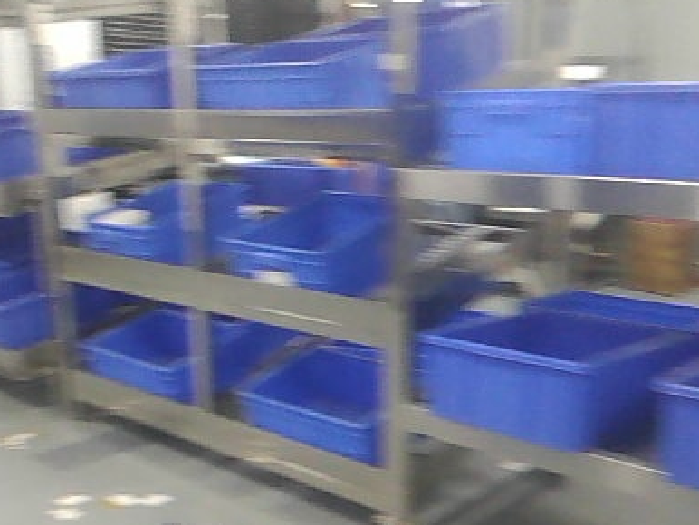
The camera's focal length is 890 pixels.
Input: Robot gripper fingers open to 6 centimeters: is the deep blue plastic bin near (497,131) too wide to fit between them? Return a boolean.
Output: true
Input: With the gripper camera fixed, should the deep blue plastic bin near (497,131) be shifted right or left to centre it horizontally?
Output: left
